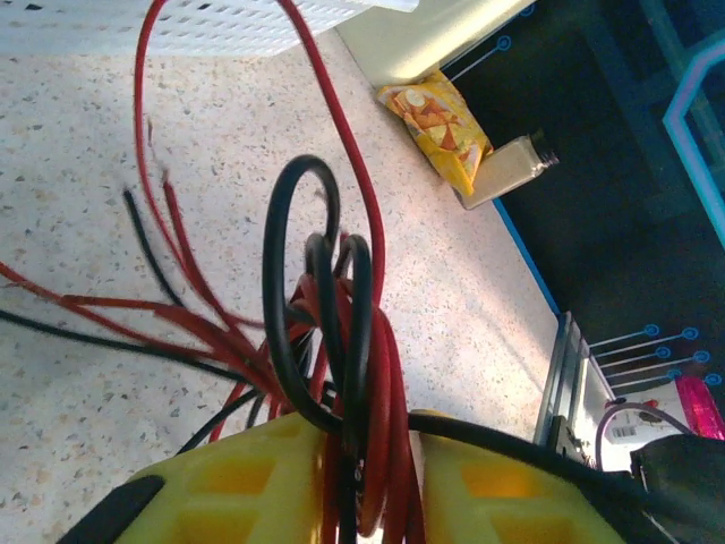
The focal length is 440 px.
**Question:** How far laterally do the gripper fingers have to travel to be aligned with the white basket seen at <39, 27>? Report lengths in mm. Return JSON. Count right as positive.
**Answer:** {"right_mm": -124}

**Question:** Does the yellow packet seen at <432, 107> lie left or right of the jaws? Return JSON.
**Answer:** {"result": "right"}

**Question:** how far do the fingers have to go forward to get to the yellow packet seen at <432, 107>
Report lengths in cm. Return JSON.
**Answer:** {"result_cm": 38.6}

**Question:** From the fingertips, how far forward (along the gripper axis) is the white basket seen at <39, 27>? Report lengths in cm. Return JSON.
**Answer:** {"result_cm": 11.6}

